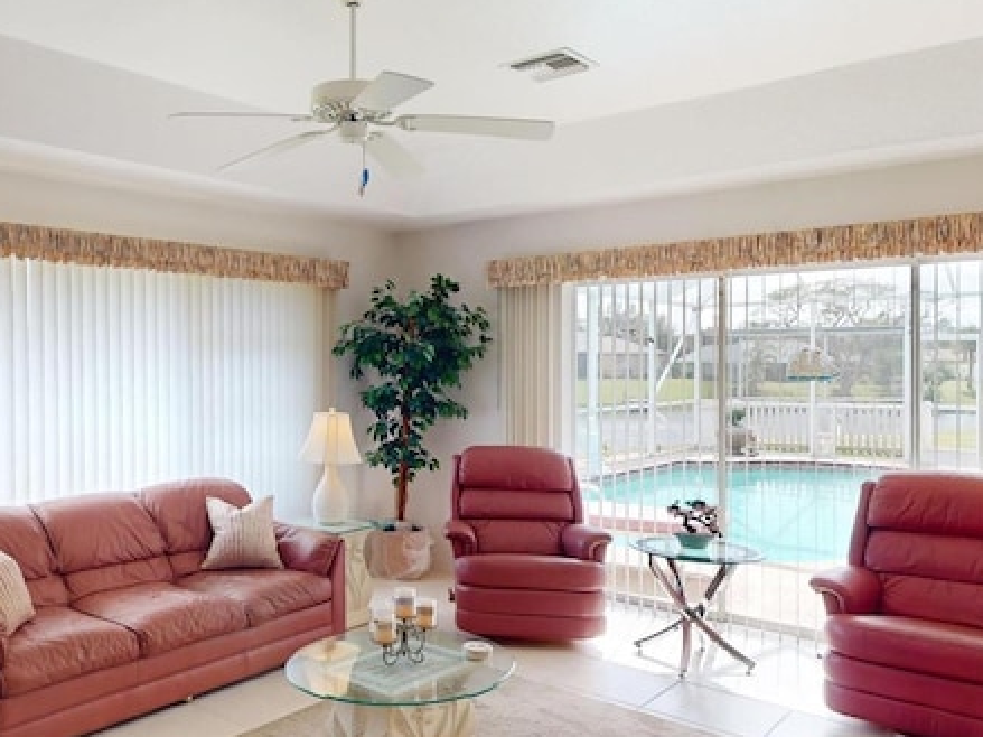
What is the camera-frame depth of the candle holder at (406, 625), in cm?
347.0
